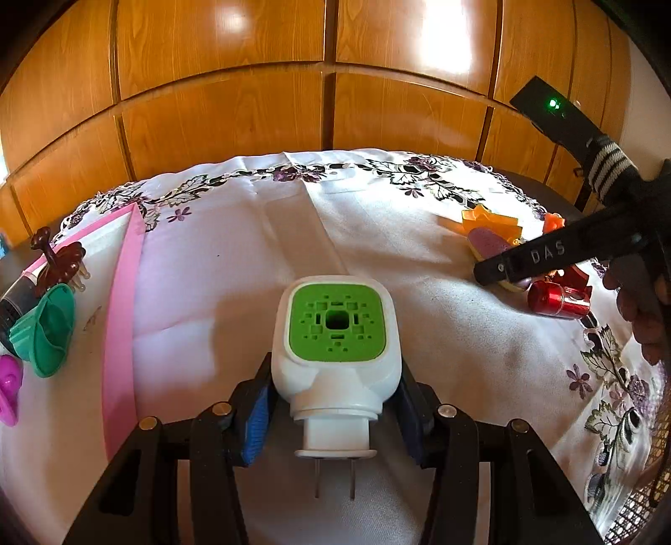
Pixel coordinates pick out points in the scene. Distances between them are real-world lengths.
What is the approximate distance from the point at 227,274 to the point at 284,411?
101mm

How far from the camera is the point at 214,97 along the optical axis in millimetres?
303

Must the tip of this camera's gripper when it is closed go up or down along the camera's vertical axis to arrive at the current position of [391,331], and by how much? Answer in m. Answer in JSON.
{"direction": "up", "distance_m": 0.021}

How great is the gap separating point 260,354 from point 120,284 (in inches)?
3.91

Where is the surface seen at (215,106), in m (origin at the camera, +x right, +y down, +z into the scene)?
(-0.198, -0.313, 0.316)

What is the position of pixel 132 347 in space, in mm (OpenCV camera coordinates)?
(-118, 32, 115)

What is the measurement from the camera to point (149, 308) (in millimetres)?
138

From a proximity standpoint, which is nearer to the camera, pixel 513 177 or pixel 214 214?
pixel 214 214

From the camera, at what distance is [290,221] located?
21.5 cm

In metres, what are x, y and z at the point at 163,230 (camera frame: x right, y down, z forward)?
(-0.160, -0.059, 0.200)

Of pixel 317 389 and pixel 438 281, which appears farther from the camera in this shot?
pixel 438 281

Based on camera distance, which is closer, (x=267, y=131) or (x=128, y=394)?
(x=128, y=394)

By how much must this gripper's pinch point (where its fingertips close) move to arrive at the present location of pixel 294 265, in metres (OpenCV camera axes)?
(-0.027, -0.054, 0.045)

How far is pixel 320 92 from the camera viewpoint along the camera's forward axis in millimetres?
350

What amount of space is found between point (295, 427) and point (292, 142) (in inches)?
17.94

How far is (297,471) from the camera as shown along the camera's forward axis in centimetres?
8.7

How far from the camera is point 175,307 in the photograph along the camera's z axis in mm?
141

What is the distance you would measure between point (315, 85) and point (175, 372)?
0.461m

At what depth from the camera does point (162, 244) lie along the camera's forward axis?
185mm

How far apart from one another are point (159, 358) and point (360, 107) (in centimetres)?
48.6

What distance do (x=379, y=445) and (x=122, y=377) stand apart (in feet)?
0.412

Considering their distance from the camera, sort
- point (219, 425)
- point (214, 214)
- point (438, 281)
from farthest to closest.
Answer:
point (214, 214)
point (438, 281)
point (219, 425)

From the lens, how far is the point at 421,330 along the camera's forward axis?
0.145 metres

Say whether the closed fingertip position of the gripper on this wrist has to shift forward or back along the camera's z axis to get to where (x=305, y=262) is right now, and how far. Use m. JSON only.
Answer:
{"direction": "forward", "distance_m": 0.047}

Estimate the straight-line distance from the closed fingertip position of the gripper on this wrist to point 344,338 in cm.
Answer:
4.5

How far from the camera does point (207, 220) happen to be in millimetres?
212

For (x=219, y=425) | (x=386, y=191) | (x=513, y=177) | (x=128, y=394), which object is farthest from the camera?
(x=513, y=177)
